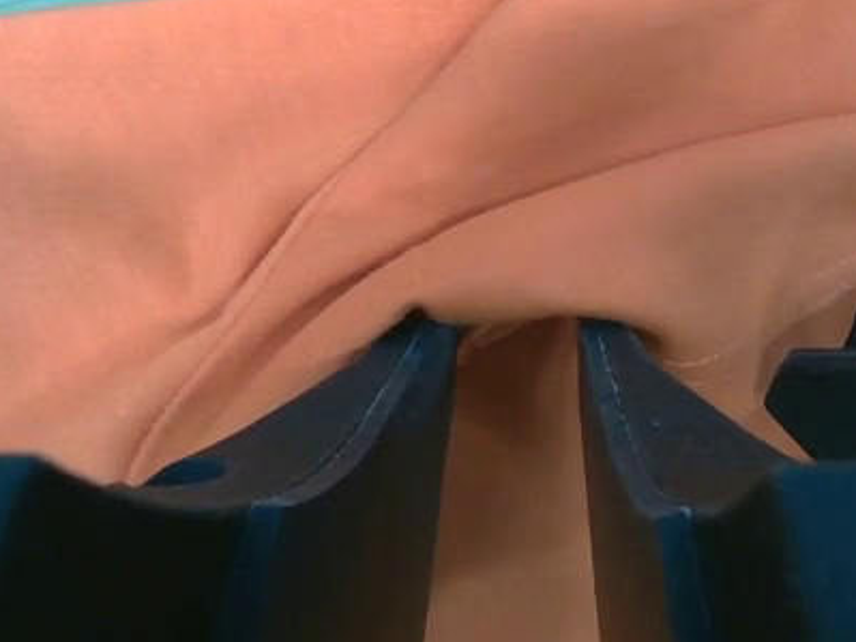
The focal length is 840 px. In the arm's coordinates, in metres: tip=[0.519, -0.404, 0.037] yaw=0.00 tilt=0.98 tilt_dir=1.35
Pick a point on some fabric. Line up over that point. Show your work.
Fabric: pixel (822, 69)
Going straight down, the gripper lands at: (512, 315)
Gap right in the picture ≈ 0.061 m
Gap up in the picture ≈ 0.048 m
Picture right, in the arm's axes = (cos(yaw), sin(yaw)) = (cos(0.00), sin(0.00)) = (1.000, 0.000)
Picture up, in the arm's axes = (-sin(yaw), cos(yaw)) = (0.000, 1.000)
Move = gap right × picture right + gap up × picture up = 0.061 × (1.000, 0.000) + 0.048 × (0.000, 1.000) = (0.061, 0.048) m
Target = tip + move = (0.519, -0.404) + (0.061, 0.048) = (0.580, -0.356) m
Length of the move = √(0.061² + 0.048²) = 0.078 m
Already lined up (within 0.02 m)? 0.078 ≥ 0.02, so no
